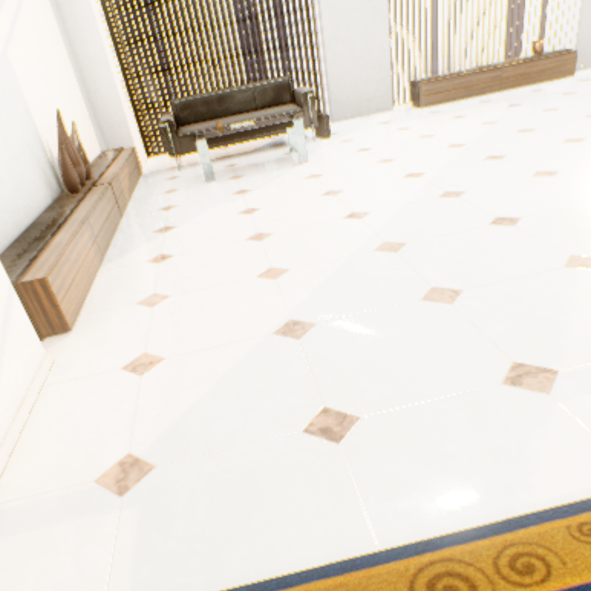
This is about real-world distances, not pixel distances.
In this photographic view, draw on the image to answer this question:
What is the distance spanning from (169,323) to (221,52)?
62.9 m

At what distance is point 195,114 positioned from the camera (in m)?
7.09

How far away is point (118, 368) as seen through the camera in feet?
7.60

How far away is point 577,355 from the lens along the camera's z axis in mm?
1864

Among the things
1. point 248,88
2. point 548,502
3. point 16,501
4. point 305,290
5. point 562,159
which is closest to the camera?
point 548,502

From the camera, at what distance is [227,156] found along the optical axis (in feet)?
23.3

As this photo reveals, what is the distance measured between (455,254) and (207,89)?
62693 mm

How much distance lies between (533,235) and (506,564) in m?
2.24

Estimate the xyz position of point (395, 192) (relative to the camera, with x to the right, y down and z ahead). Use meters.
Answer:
(0.82, -0.82, 4.20)

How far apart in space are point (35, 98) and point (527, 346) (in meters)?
4.71

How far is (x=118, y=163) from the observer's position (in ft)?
19.1

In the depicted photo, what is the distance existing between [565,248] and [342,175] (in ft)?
8.76

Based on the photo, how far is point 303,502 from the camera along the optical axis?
4.64ft

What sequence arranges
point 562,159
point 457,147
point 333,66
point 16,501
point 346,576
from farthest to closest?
point 333,66 → point 457,147 → point 562,159 → point 16,501 → point 346,576

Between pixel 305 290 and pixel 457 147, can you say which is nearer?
pixel 305 290

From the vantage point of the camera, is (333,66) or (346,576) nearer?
(346,576)

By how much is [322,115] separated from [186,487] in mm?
6153

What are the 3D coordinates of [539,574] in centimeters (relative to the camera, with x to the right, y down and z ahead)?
(58, 67, 111)

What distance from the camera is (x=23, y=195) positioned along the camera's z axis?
12.4ft

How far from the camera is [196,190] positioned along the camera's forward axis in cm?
552

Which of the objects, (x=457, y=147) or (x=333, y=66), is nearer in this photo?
(x=457, y=147)

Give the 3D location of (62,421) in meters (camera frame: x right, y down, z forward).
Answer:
(-0.99, 0.54, 1.99)

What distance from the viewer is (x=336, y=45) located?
7.79 m
